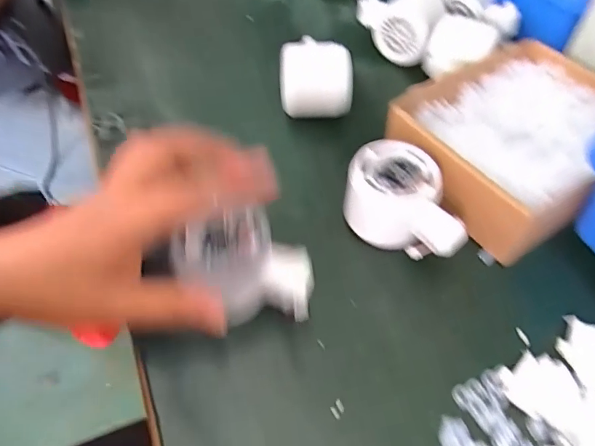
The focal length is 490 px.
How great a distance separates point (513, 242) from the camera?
331mm

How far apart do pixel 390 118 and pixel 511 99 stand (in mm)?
119

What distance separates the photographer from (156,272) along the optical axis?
279mm

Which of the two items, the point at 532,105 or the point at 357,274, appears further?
the point at 532,105

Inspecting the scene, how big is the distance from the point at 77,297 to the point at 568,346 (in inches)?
11.24

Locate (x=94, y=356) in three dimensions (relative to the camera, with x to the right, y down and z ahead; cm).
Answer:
(-43.7, 28.7, 104.4)

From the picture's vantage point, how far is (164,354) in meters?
0.284

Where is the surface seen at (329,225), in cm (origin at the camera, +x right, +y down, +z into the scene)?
(3.2, 0.3, 48.9)

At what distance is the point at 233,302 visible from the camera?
11.30 inches

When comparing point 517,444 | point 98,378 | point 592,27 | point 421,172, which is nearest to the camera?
point 517,444

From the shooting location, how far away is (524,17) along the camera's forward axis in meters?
0.480

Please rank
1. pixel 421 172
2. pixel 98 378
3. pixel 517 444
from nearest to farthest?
pixel 517 444 → pixel 421 172 → pixel 98 378

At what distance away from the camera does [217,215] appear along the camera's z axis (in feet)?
0.911

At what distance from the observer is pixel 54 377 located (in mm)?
1016

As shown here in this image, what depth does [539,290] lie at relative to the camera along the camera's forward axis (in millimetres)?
324

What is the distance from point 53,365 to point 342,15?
90.7cm

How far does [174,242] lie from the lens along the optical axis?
27.9cm

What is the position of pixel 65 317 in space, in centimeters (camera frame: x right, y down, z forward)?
(-12.7, 5.2, 26.6)

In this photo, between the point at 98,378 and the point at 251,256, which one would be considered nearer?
the point at 251,256

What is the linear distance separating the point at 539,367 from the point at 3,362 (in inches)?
41.98

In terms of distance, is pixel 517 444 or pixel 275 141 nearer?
pixel 517 444

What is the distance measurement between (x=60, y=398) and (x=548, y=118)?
1026 millimetres

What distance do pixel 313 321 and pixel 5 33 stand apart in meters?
0.606
